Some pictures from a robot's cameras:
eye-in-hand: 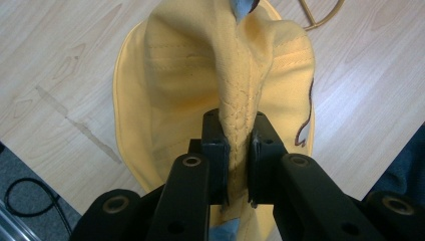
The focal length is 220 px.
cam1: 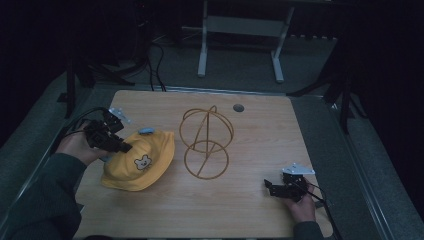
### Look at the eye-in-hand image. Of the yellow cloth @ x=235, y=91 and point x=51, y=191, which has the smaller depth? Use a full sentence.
Of the yellow cloth @ x=235, y=91 and point x=51, y=191, the camera is closer to the yellow cloth @ x=235, y=91.

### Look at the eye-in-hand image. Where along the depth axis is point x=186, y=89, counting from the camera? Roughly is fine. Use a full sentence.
The depth of point x=186, y=89 is 15 centimetres.

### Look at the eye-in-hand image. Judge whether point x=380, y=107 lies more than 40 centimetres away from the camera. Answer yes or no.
No

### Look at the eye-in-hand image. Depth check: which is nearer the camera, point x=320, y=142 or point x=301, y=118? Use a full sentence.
Between point x=320, y=142 and point x=301, y=118, the one that comes first in depth is point x=301, y=118.

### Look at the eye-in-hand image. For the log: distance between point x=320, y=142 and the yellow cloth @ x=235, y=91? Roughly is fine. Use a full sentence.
The straight-line distance between point x=320, y=142 and the yellow cloth @ x=235, y=91 is 24 centimetres.

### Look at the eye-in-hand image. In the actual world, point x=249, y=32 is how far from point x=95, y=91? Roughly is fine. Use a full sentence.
Going straight from point x=249, y=32 to point x=95, y=91 covers 25 centimetres.

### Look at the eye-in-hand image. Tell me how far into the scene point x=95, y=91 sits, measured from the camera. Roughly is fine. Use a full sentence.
The range from the camera to point x=95, y=91 is 28 centimetres.

